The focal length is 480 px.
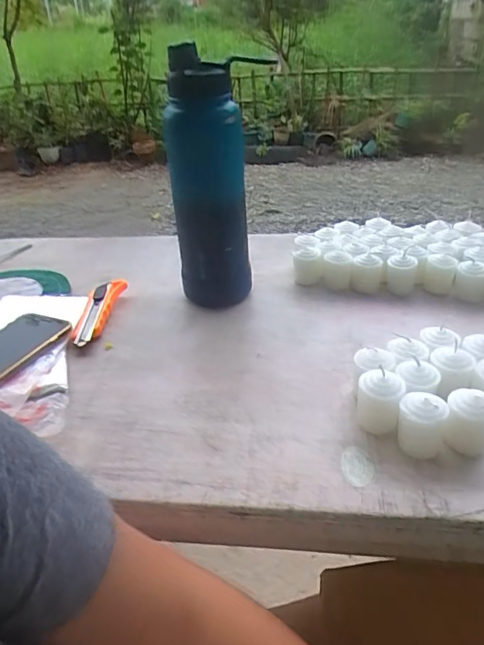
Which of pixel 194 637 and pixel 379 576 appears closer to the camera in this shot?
pixel 194 637

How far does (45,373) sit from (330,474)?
0.305m

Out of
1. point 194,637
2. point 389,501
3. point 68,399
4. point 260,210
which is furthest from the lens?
point 260,210

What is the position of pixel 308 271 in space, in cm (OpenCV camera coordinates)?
(9.4, -7.2, 67.2)

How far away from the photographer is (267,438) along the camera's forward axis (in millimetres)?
424

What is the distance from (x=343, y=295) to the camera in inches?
25.58

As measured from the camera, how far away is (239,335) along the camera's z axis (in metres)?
0.566

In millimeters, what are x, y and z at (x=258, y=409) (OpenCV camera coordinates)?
(16, 82, 453)

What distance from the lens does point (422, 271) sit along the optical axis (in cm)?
62.0

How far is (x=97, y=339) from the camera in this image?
0.577m

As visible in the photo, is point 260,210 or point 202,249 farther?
point 260,210

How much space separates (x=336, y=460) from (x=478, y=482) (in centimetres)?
11.0

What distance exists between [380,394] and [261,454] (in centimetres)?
11.2

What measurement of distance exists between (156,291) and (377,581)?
1.444 feet

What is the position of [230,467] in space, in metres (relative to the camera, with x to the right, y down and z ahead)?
(-0.009, 0.120, 0.399)

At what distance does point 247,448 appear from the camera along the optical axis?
415 millimetres

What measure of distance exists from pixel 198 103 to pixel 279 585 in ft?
1.631

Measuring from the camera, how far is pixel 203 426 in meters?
0.440

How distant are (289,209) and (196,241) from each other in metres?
2.307

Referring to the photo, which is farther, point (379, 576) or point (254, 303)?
point (254, 303)

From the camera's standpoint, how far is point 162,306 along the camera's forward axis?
2.086 feet

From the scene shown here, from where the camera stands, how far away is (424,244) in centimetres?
65.9

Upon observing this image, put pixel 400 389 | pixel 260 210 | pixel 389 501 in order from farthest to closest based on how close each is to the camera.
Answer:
pixel 260 210
pixel 400 389
pixel 389 501
